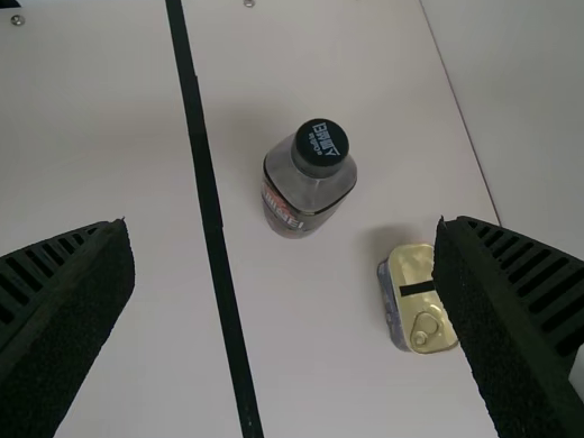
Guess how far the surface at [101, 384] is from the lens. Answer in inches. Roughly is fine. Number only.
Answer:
16
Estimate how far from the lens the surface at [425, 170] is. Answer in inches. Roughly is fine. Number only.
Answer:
19
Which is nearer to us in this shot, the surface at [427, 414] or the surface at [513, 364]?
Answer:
surface at [513, 364]
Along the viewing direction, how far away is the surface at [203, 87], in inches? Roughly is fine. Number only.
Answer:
19
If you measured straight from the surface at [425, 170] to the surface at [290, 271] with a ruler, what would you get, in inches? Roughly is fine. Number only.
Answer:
8
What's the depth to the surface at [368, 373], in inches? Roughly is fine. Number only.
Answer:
17
